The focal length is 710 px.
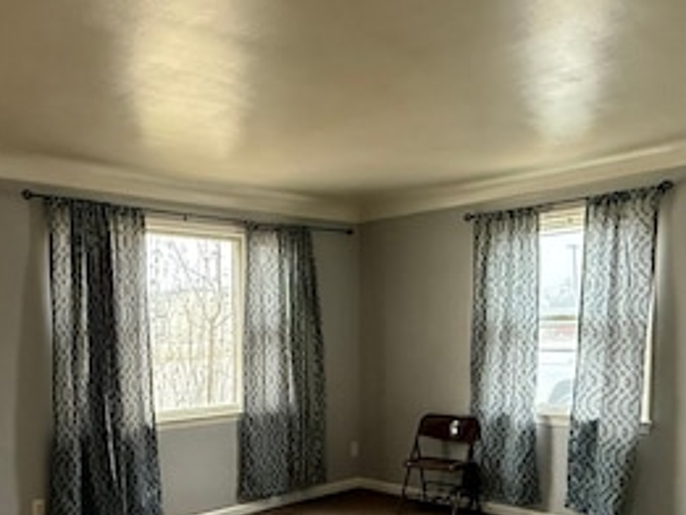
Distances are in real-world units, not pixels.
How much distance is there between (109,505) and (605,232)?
3318 millimetres

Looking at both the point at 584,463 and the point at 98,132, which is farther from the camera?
the point at 584,463

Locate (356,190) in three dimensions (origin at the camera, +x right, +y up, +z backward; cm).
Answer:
(3, 43, -535)

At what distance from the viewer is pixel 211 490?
4.62 meters

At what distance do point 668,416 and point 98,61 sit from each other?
363 cm

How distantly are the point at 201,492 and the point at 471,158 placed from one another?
2.67 m

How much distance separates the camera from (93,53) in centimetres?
249

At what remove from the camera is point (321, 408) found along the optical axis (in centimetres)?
543

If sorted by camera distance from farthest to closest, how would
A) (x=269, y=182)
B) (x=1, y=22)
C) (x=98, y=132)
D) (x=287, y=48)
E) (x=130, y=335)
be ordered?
(x=269, y=182) > (x=130, y=335) > (x=98, y=132) > (x=287, y=48) > (x=1, y=22)

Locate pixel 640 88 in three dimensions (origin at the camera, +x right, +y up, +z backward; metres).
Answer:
(1.15, 0.64, -3.39)

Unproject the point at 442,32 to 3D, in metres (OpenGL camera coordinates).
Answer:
(0.28, 0.70, -2.60)

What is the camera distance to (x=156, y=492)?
4.11 meters

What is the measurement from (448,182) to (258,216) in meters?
1.29

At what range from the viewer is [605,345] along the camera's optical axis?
15.0 feet

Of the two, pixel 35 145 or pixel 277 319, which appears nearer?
pixel 35 145

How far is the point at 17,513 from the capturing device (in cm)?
351

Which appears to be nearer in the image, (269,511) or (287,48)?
(287,48)

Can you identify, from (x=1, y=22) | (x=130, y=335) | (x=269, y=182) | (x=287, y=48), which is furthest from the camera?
(x=269, y=182)

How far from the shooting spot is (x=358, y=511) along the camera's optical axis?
508 centimetres

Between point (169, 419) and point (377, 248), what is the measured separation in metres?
2.26

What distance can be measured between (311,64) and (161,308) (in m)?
2.26

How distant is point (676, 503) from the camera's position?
4.35 metres

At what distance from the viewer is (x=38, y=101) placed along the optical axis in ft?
9.46
